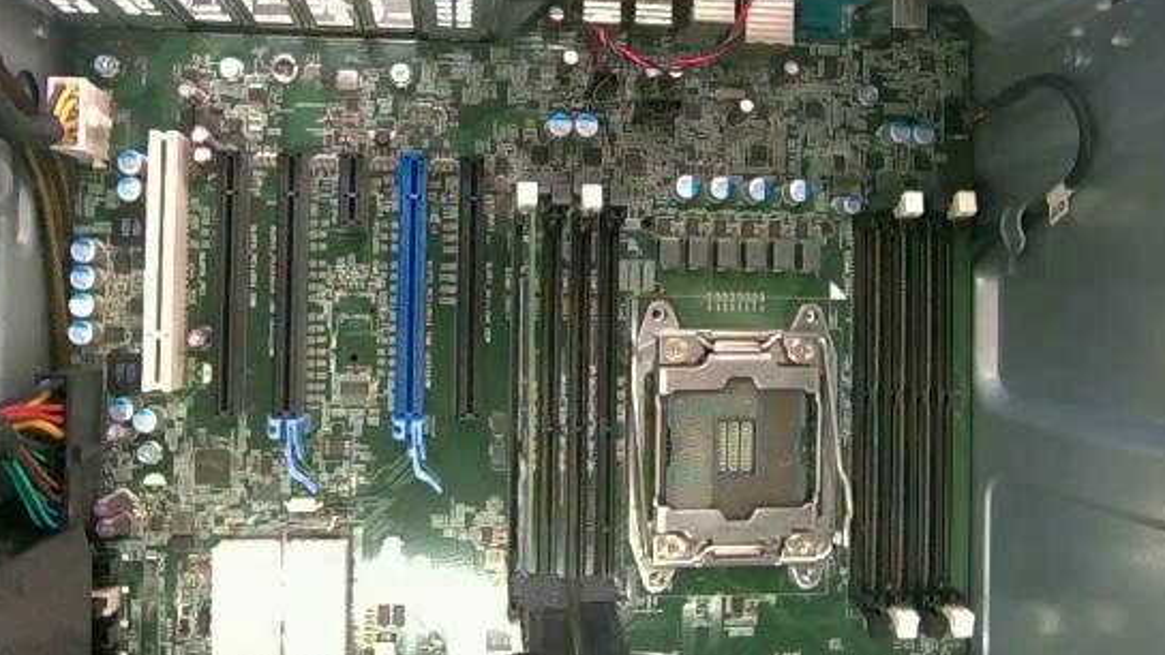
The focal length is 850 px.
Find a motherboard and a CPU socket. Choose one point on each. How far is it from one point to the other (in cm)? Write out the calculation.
Motherboard: at (450, 322), depth ≈ 29.7 cm
CPU socket: at (735, 454), depth ≈ 30.2 cm
Offset across the image ≈ 11.2 cm
Depth offset = 30.2 - 29.7 = 0.5 cm
Straight-line distance = √(offset across the image² + depth offset²) = √(11.2² + 0.5²) = 11.2 cm
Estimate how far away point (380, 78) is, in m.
0.298
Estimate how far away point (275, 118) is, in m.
0.294
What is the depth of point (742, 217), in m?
0.307
